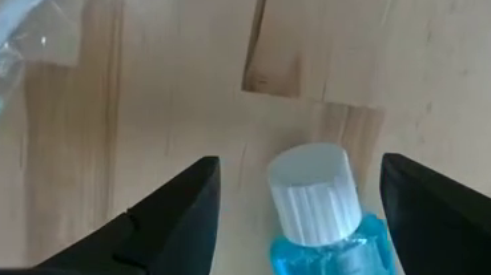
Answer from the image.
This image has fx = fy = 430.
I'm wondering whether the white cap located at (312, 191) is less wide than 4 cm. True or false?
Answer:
true
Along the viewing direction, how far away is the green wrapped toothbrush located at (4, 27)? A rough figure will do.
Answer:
Depth: 11 cm.
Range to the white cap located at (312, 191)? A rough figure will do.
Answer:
Maybe 12 cm.
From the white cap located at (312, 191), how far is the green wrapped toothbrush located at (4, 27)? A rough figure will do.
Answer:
Roughly 9 cm in a straight line.
